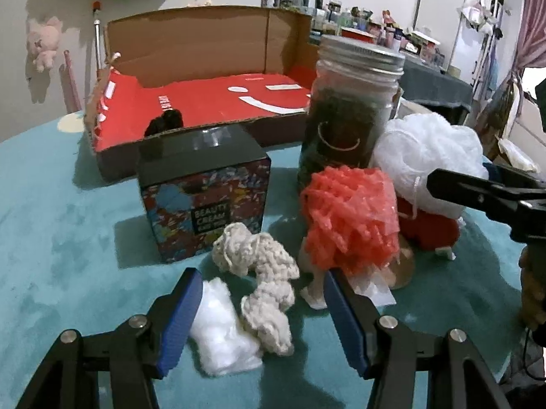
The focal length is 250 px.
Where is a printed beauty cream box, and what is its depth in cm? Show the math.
Location: (203, 202)
Opposite edges: (143, 206), (270, 163)
Apparent span = sqrt((270 - 143)^2 + (206 - 163)^2) = 134 px
True span: about 6.7 cm
Distance from the camera = focal length * true span / apparent span = 250 * 6.7 / 134 = 12.5 cm
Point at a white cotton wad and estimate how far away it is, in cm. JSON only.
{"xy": [220, 334], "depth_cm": 10.3}
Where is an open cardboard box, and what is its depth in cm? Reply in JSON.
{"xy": [195, 41], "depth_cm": 34.9}
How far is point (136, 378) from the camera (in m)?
0.05
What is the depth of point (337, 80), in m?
0.13
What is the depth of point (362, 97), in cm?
13.1
